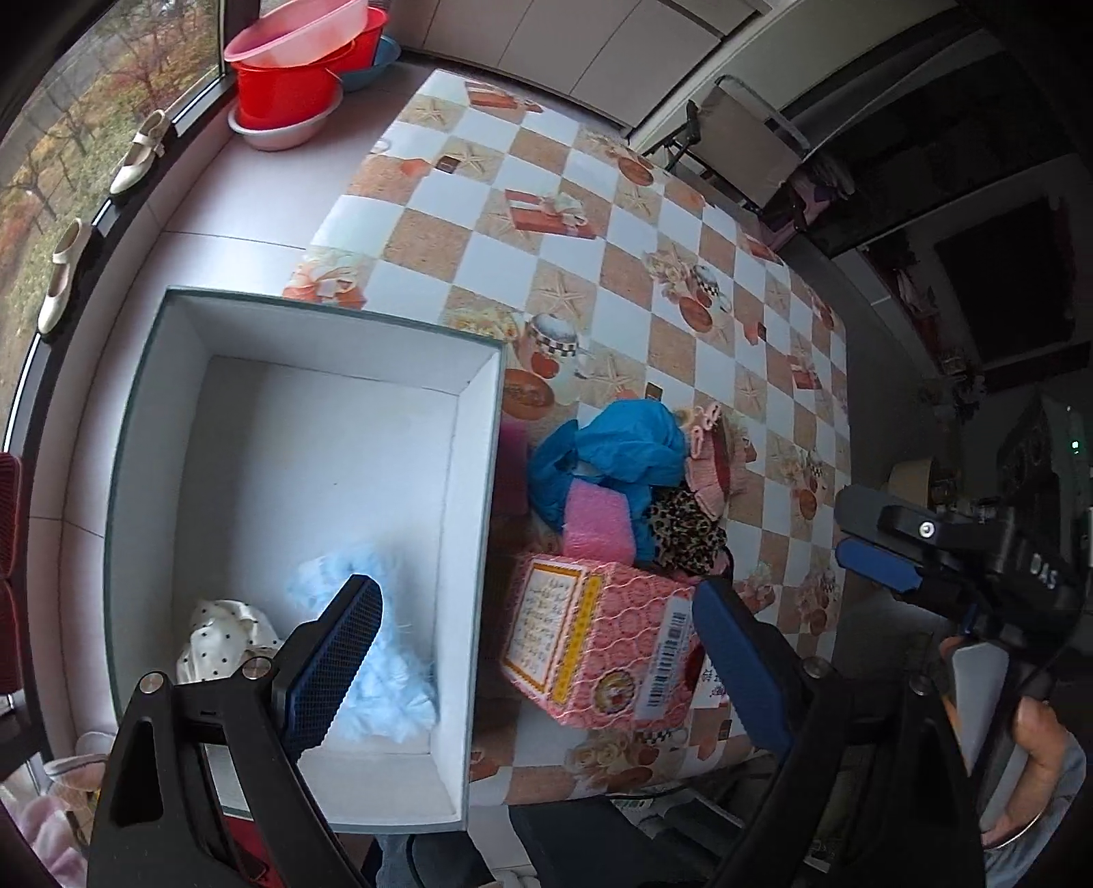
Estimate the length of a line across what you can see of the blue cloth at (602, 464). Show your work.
Physical size ≈ 9.7 cm
Endpoints: (541, 443), (664, 486)
Size in pixels = √((664 - 541)² + (486 - 443)²) = 130 px
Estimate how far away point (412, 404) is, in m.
0.29
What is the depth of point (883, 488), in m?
1.62
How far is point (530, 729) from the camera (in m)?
0.29
